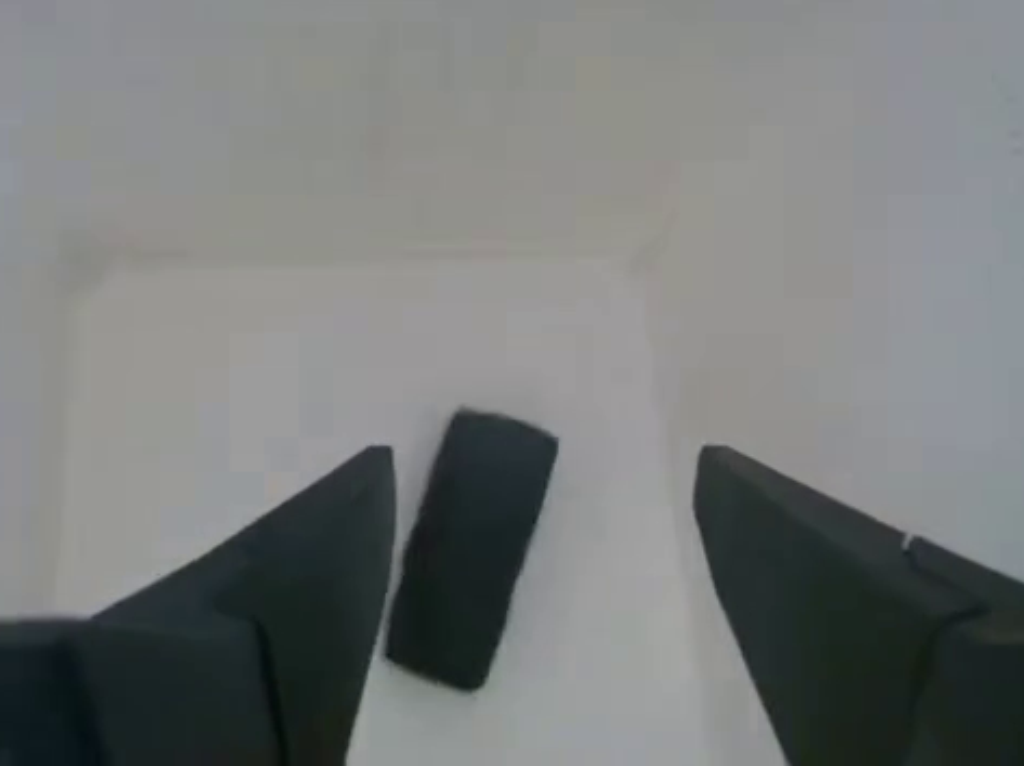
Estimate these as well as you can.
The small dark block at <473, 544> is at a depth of 26.6 cm.
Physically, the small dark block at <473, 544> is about 10.1 cm in length.
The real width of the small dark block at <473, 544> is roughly 4.4 cm.
